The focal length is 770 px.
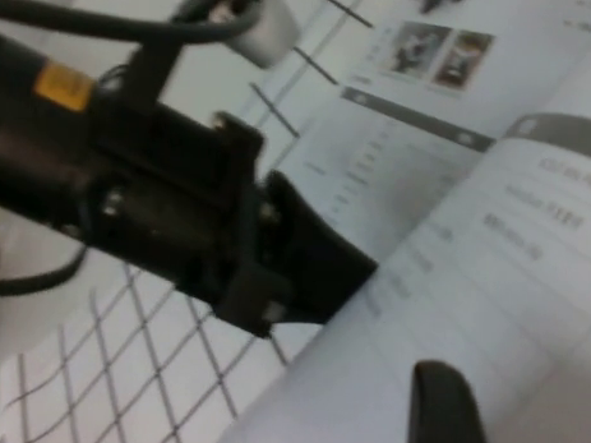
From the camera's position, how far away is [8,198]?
26.2cm

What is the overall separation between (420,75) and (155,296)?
0.226 meters

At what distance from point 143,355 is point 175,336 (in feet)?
0.102

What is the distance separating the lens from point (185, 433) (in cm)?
40.7

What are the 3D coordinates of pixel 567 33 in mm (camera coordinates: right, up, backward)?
(118, 82, -339)

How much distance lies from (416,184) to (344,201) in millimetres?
47

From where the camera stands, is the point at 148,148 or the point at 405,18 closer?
the point at 148,148

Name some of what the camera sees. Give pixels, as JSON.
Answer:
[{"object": "curved page", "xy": [548, 275]}]

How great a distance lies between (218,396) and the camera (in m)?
0.400

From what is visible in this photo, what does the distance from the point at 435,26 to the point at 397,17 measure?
0.121ft

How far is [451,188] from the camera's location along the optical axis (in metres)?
0.345

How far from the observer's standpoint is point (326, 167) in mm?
421

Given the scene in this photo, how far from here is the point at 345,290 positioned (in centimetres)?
29.2

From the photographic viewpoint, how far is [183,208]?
0.268m

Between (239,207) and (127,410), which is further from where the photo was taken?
(127,410)

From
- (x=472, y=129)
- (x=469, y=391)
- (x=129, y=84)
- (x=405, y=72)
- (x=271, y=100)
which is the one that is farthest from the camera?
(x=271, y=100)

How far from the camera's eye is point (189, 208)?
26.9cm

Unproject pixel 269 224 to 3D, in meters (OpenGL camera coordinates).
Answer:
(-0.009, -0.001, -0.285)
